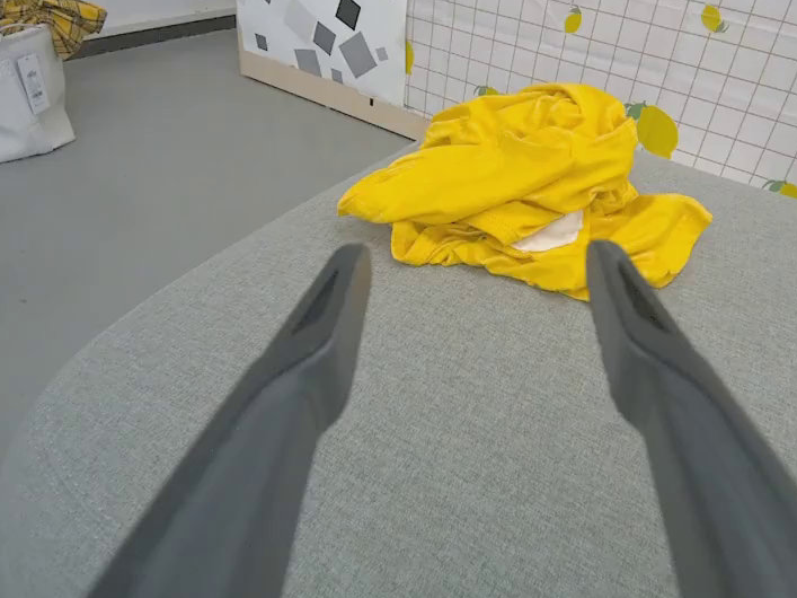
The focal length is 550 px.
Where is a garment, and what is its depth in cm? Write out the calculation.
Location: (522, 159)
Edge pixels: (405, 155), (711, 218)
Size in pixels = √((711 - 405)² + (218 - 155)²) = 312 px
Actual size ≈ 21.4 cm
Depth = focal length × actual size / size in pixels = 550 × 21.4 / 312 = 37.7 cm
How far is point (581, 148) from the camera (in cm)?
33.4
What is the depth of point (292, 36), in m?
1.36
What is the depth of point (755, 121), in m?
0.92
